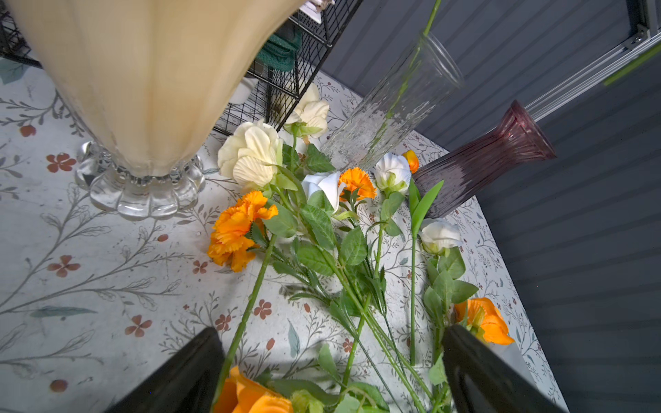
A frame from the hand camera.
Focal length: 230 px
1. How much left-right adjustment before the fingers are lined up with the stem at (274, 237)?
(A) 5.6 centimeters to the right (B) 5.6 centimeters to the left
(B)
2. aim check on the orange rose at (246, 396), tolerance 5 centimeters
(A) No (B) Yes
(A)
3. Left of the end effector or right of it, where's the orange marigold at (356, 178)?
(A) left (B) right
(B)
